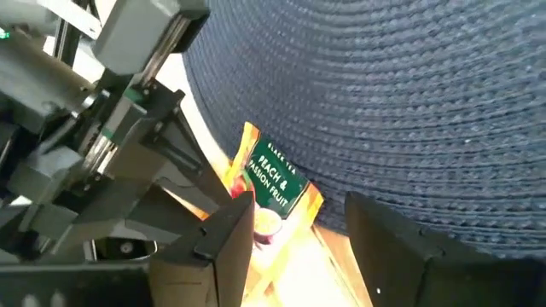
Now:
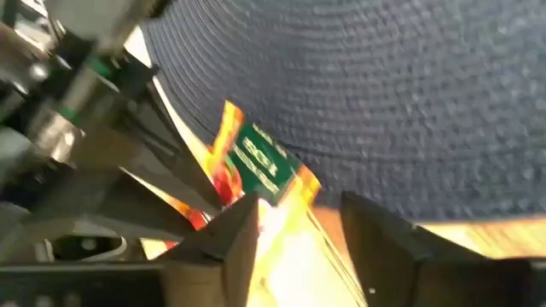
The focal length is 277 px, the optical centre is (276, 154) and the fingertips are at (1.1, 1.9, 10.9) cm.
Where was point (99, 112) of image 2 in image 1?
[132, 132]
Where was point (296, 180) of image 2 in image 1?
[303, 196]
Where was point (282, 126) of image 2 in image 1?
[293, 148]
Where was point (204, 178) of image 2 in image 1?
[222, 190]
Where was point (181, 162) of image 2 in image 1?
[202, 175]
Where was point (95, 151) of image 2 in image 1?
[131, 165]
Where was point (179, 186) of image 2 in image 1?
[200, 196]
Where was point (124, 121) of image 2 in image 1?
[153, 139]
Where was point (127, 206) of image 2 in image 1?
[155, 213]
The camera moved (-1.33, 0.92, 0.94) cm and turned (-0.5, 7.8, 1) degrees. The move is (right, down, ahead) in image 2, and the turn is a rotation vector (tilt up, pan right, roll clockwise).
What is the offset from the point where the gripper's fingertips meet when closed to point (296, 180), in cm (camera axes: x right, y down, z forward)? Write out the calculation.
In image 1: (303, 196)
Lens distortion: small
Without the rotation = (303, 196) rotated by (0.5, -7.8, -1) degrees = (266, 193)
Shift in x = 266 - 296 = -30 px
Pixels from centre = 266 - 276 = -10 px
Depth = (focal length * move right - pixels from centre * move ahead) / shift = (277 * (-1.33) - (-10) * 0.94) / (-30) = (-368.41 - (-9.4)) / (-30) = -359.01 / (-30) = 12.0 cm
Right of the camera = (x - centre x) * depth / focal length = (296 - 276) * 12.0 / 277 = 0.9 cm
Down from the camera = (y - centre y) * depth / focal length = (180 - 154) * 12.0 / 277 = 1.1 cm
From the fingertips = (right, down, depth) - fingertips = (0.9, 1.1, 12.0) - (1.1, 1.9, 10.9) = (-0.2, -0.8, 1.1) cm
Between the fingers? maybe
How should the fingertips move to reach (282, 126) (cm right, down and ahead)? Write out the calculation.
In image 1: (293, 148)
Lens distortion: small
Without the rotation = (293, 148) rotated by (0.5, -7.8, -1) degrees = (255, 146)
Shift in x = 255 - 282 = -27 px
Pixels from centre = 255 - 276 = -21 px
Depth = (focal length * move right - pixels from centre * move ahead) / shift = (277 * (-1.33) - (-21) * 0.94) / (-27) = (-368.41 - (-19.74)) / (-27) = -348.67 / (-27) = 12.9 cm
Right of the camera = (x - centre x) * depth / focal length = (282 - 276) * 12.9 / 277 = 0.3 cm
Down from the camera = (y - centre y) * depth / focal length = (126 - 154) * 12.9 / 277 = -1.3 cm
From the fingertips = (right, down, depth) - fingertips = (0.3, -1.3, 12.9) - (1.1, 1.9, 10.9) = (-0.8, -3.2, 2.0) cm
Between the fingers? no
